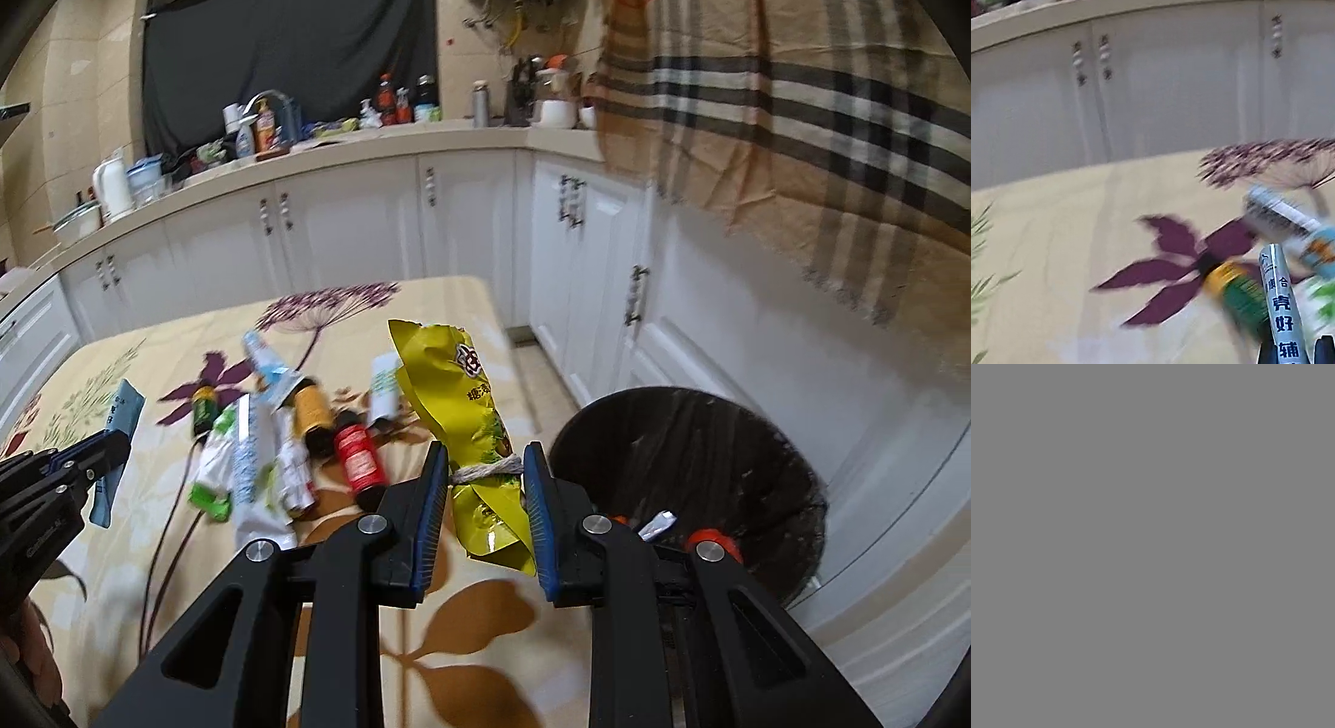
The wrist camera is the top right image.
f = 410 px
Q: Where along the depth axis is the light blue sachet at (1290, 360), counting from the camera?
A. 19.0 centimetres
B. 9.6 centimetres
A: B
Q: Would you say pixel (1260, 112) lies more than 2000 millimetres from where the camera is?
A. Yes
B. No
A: B
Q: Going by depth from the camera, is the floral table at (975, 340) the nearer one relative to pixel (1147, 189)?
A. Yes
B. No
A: A
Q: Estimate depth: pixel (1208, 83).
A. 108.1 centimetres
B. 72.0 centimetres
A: A
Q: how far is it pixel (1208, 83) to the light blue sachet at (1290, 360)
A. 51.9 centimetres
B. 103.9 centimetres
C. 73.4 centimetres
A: B
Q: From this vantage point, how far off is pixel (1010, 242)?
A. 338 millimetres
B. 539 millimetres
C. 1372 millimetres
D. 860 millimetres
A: A
